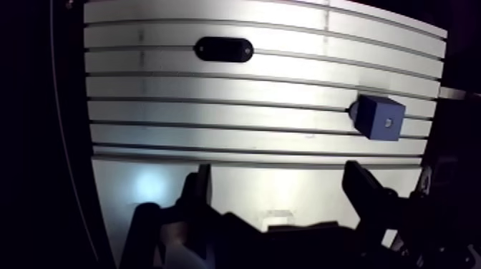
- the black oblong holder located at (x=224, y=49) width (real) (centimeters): 4
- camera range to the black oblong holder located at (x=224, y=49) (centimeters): 47
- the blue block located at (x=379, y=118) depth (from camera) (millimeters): 465
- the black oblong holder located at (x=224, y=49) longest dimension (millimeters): 108
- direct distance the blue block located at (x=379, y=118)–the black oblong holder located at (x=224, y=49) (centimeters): 32
